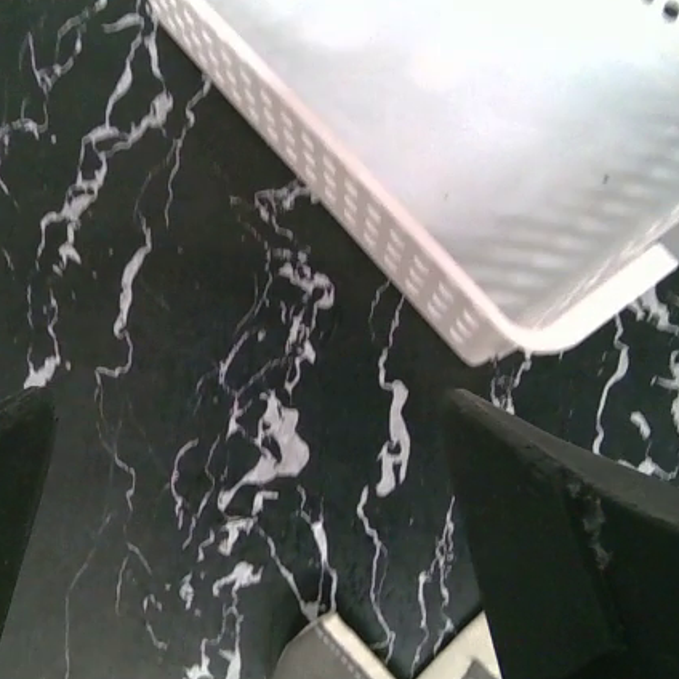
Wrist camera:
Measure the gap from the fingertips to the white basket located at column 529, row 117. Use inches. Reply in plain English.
10.0in away.
